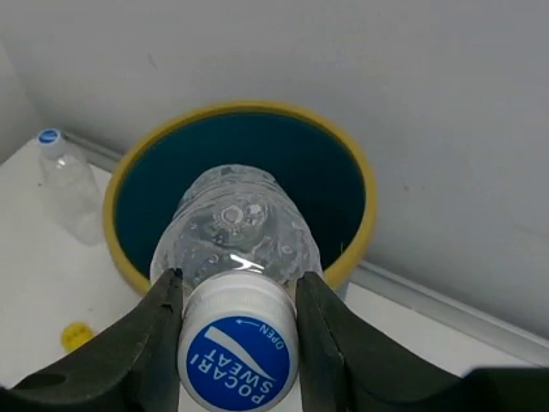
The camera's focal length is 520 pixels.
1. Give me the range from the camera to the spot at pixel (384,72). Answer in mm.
roughly 541 millimetres
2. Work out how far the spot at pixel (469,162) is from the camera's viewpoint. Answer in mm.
roughly 561 millimetres
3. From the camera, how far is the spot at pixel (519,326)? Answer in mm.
roughly 694 millimetres
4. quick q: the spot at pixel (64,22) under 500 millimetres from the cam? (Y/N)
N
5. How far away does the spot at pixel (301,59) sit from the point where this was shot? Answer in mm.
roughly 585 millimetres
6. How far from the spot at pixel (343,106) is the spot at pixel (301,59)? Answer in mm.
roughly 72 millimetres
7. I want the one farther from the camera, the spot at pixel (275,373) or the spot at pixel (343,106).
the spot at pixel (343,106)
